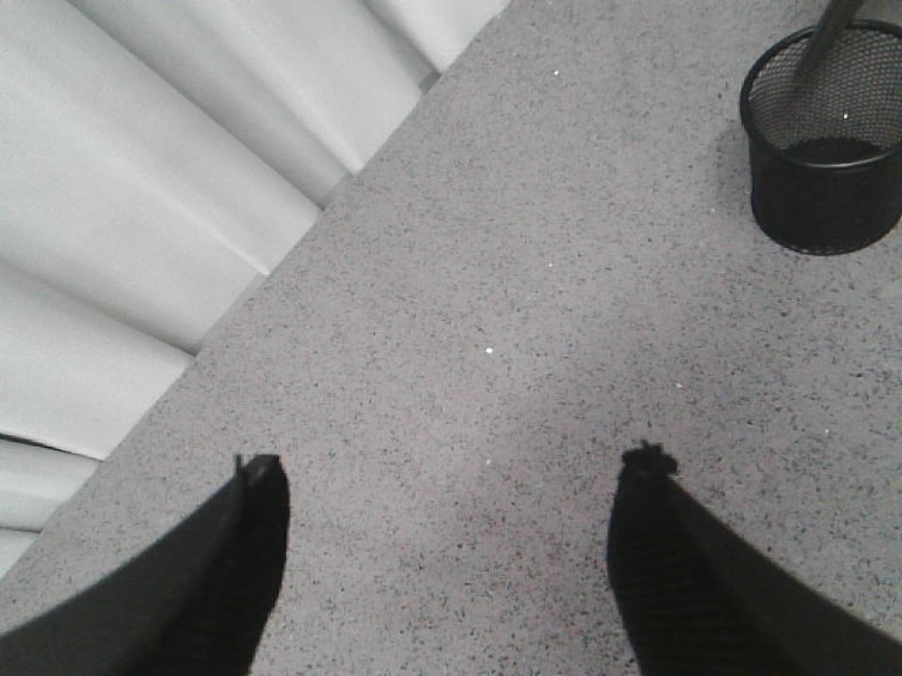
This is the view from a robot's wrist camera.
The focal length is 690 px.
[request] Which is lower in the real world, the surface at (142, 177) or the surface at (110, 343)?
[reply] the surface at (110, 343)
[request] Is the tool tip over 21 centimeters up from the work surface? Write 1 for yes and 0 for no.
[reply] 1
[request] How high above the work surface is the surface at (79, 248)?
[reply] 12.9 centimeters
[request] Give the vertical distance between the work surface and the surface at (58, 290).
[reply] 11.5 centimeters
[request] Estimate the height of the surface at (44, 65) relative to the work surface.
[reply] 23.3 centimeters
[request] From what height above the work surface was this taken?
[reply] 40.9 centimeters
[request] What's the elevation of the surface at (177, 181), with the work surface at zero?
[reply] 12.8 centimeters
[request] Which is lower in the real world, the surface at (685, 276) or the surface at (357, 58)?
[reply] the surface at (685, 276)
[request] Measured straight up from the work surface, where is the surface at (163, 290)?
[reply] 5.5 centimeters
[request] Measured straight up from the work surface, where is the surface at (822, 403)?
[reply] 0.0 centimeters
